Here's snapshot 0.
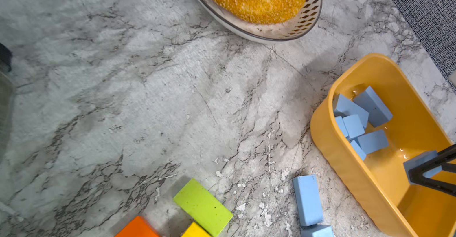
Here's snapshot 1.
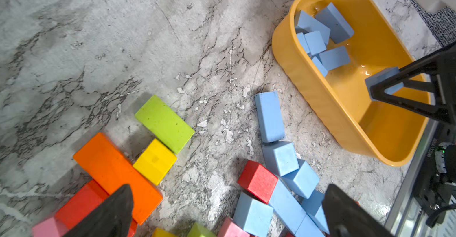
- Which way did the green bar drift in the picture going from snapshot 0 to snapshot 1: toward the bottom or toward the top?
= toward the top
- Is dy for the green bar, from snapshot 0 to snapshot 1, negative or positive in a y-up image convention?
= positive
